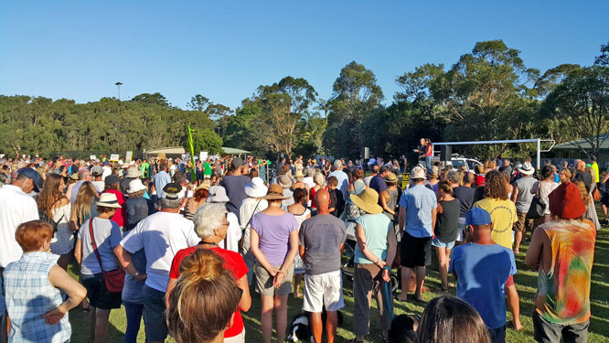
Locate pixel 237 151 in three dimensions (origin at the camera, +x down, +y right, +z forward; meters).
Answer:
(-2.44, -8.16, 50.41)

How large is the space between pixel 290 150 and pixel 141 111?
85.3ft

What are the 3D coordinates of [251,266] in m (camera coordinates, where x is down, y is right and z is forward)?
(1.12, -0.62, 4.87)

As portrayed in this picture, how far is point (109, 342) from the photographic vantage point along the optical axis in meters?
4.59

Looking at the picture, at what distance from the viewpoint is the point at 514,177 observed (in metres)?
11.6

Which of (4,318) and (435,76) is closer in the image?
(4,318)

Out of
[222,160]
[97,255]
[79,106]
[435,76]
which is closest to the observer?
[97,255]

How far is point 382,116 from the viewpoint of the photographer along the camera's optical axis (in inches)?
1655

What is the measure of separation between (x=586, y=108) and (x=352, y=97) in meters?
44.4

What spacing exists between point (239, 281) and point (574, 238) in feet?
8.23

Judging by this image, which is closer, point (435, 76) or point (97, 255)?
point (97, 255)

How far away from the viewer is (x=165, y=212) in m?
3.66

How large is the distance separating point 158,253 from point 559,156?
35418 millimetres

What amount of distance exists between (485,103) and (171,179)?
3081 cm

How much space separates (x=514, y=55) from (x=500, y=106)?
14.1 meters

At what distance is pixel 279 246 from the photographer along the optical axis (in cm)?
414

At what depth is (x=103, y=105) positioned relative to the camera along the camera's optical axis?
65.5 metres

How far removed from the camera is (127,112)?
6141cm

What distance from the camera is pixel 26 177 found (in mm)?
5336

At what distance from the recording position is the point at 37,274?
9.29 ft

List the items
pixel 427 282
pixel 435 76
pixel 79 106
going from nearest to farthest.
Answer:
pixel 427 282 → pixel 435 76 → pixel 79 106

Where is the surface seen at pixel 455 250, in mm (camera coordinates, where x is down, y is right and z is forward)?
(630, 1212, 3324)

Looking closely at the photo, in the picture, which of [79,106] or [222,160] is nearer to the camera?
[222,160]
